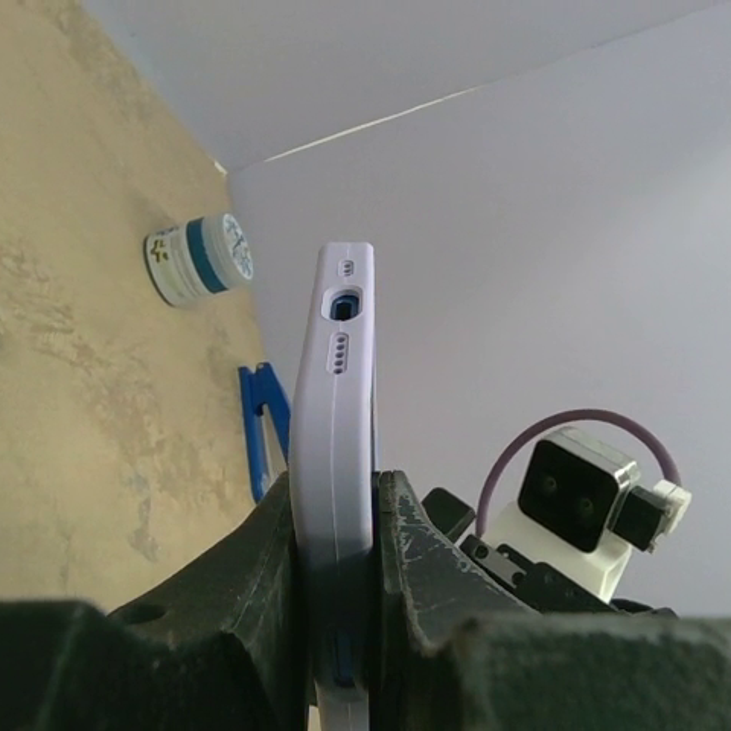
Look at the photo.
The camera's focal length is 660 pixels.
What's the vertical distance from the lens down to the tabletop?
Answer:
21.4 cm
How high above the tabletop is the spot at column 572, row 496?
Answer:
24.8 cm
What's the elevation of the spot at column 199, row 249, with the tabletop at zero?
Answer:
4.7 cm
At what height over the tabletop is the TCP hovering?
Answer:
18.4 cm
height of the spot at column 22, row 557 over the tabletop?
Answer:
0.0 cm
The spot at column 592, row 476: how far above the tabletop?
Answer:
25.8 cm
